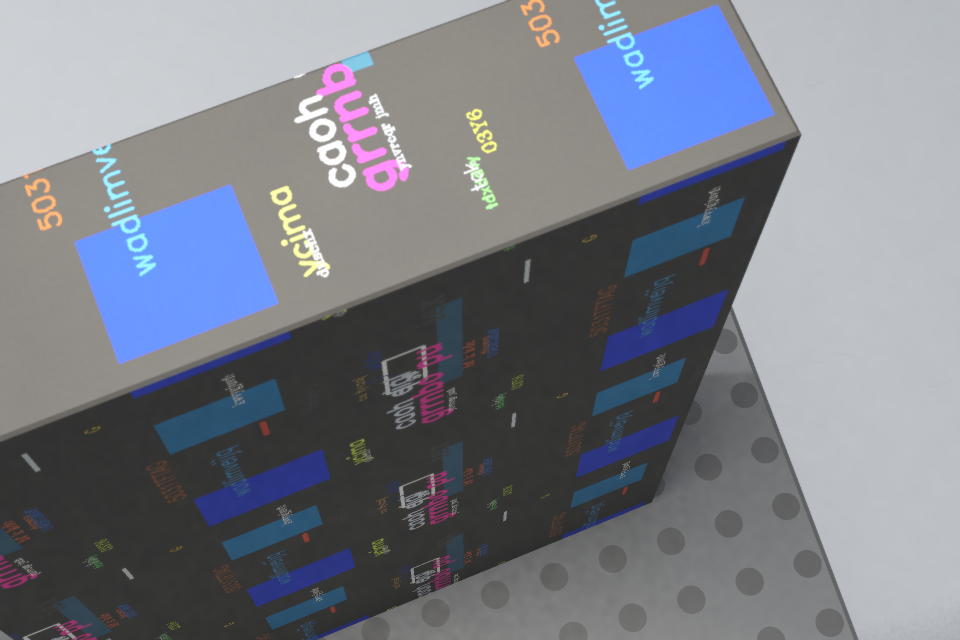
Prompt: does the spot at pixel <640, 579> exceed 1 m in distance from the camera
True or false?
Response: False.

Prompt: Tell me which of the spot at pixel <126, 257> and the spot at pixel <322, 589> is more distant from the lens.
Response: The spot at pixel <322, 589>.

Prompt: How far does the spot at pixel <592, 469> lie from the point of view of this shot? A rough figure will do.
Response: 0.53 m.

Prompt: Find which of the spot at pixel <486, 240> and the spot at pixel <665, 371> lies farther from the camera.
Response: The spot at pixel <665, 371>.

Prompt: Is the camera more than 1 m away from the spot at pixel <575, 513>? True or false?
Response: False.

